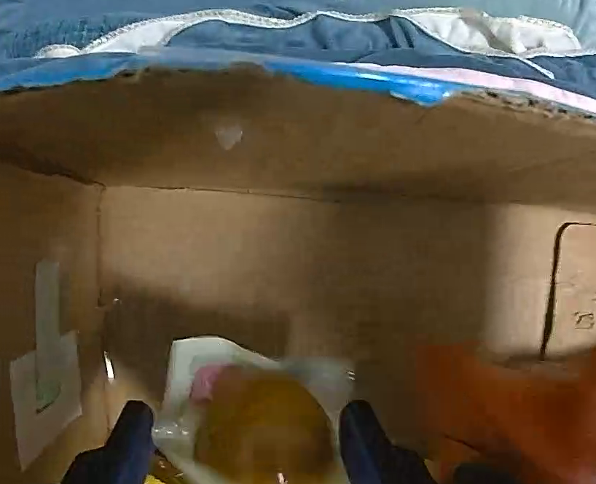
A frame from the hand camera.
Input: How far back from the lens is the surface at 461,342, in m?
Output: 0.18 metres.
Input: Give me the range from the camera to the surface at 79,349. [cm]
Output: 13 centimetres.
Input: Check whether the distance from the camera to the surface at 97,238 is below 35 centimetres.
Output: Yes.
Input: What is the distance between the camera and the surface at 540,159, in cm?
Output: 10 centimetres.
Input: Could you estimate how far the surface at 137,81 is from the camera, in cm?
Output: 6 centimetres.
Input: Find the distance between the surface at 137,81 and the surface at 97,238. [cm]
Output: 10 centimetres.
